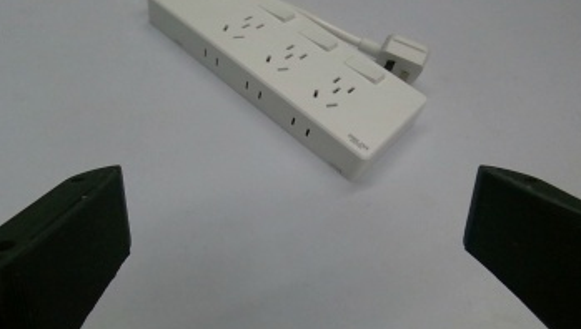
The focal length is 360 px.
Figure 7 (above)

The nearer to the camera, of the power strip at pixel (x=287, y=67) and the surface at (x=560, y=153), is the power strip at pixel (x=287, y=67).
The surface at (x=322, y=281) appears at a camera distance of 7.7 inches.
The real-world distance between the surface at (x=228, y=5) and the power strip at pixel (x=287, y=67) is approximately 3.2 inches.
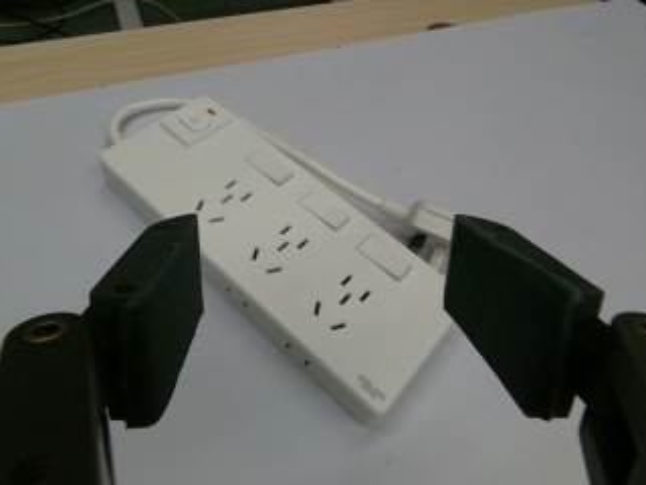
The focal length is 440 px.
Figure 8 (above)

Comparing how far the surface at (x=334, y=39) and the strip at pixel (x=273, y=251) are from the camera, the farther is the surface at (x=334, y=39).
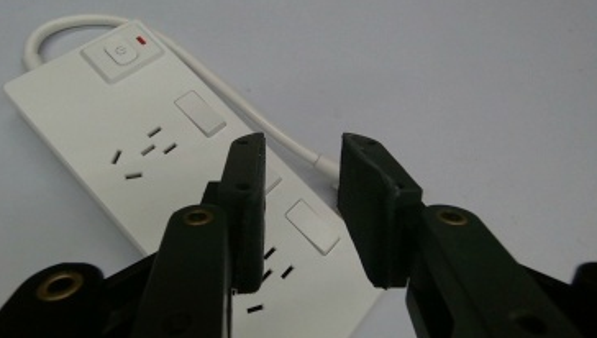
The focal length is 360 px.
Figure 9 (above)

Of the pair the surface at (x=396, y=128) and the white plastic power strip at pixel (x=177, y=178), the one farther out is the surface at (x=396, y=128).
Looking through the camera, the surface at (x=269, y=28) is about 10.7 inches away.
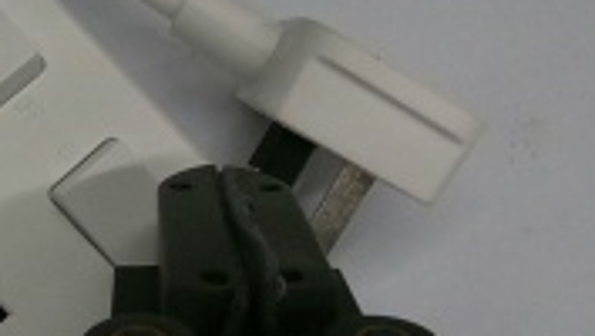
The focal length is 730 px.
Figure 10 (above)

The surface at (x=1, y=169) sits 4.1 inches from the camera.
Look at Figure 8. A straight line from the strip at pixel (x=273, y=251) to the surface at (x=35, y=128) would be 7.7 inches long.
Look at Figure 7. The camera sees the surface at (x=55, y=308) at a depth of 2.5 inches.
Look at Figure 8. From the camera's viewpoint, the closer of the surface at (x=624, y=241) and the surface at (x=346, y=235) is the surface at (x=346, y=235).
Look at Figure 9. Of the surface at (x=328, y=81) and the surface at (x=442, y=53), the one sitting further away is the surface at (x=442, y=53).
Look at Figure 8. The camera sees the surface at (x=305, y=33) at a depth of 17.1 inches.
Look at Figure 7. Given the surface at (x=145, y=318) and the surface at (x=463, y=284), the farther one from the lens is the surface at (x=463, y=284).
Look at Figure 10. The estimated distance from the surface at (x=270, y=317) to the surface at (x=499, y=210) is 4.0 inches.
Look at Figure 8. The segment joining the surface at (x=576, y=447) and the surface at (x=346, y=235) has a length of 6.4 inches.
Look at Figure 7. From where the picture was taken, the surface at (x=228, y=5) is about 11.4 inches away.
